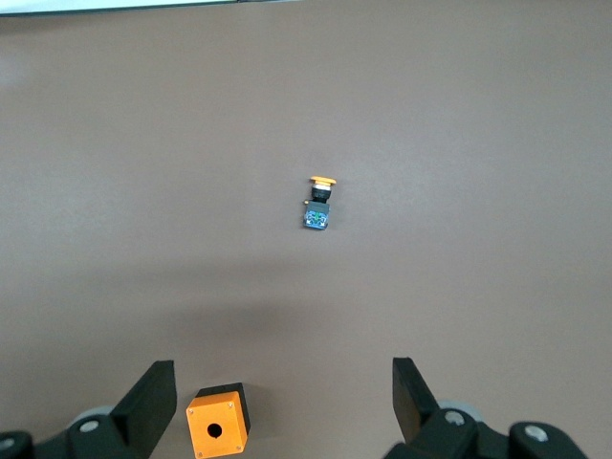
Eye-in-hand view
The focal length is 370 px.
Operator: At which pixel can you see the orange box, and how far away, in centimeters?
Robot: (218,421), 53 cm
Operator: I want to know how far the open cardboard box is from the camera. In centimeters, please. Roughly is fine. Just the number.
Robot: can't see any open cardboard box
